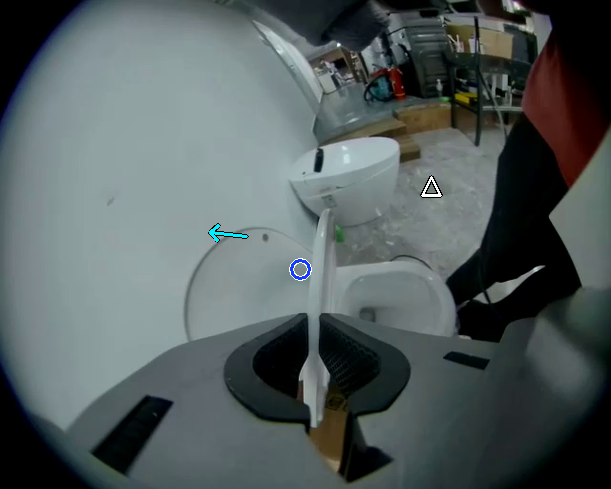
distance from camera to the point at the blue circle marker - 38.0 cm
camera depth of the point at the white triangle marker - 77.4 cm
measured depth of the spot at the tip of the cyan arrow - 39.9 cm
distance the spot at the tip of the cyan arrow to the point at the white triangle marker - 127.1 cm
